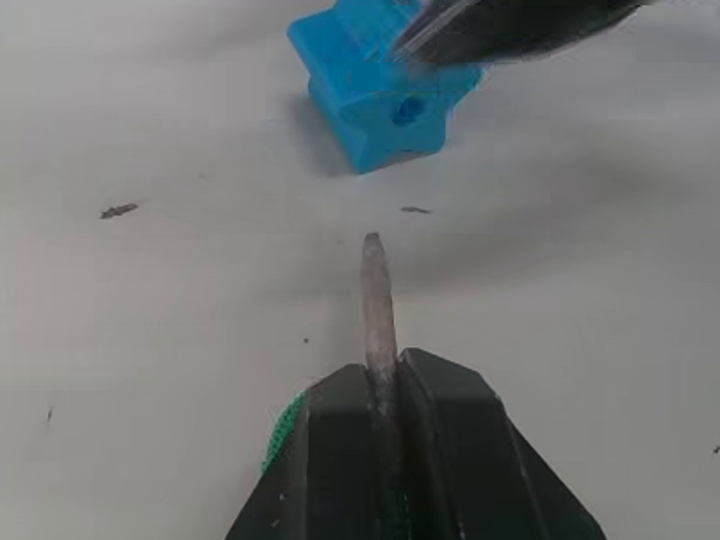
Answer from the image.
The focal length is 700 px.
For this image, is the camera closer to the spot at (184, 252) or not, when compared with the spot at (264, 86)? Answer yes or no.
Yes
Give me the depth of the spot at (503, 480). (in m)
0.067 meters
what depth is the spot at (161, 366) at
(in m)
0.121 meters
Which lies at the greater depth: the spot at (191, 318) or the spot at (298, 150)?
The spot at (298, 150)
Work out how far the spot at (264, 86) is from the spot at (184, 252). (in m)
0.052 meters
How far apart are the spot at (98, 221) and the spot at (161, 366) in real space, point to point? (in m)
0.037 meters
